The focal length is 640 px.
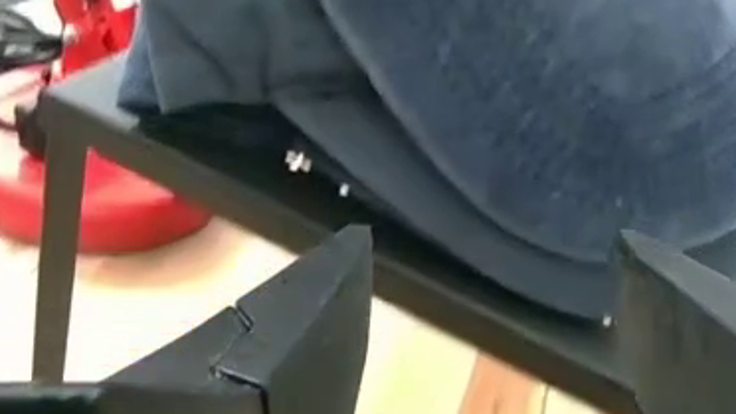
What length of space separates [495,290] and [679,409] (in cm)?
8.6

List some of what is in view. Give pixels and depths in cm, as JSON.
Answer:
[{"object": "blue cap", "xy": [487, 30], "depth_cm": 14.3}]

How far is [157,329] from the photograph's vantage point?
0.310 m

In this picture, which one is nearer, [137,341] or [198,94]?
[198,94]

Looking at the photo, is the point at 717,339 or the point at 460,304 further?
the point at 460,304

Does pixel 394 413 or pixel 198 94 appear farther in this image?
pixel 394 413

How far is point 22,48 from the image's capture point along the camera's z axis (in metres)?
0.394

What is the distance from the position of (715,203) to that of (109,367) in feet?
0.814

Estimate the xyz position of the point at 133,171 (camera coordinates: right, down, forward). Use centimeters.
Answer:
(-6.3, -1.0, 17.9)

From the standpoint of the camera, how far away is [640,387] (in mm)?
92

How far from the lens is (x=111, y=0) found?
34.1 centimetres

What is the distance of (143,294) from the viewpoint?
0.324 meters

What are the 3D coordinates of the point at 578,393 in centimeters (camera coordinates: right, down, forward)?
(5.5, 4.8, 16.5)

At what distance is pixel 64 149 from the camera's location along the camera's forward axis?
0.188 m

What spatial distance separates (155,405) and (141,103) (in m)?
0.148

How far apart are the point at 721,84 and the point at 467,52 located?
0.230 ft

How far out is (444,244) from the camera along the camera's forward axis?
0.160 meters

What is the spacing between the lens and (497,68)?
144mm
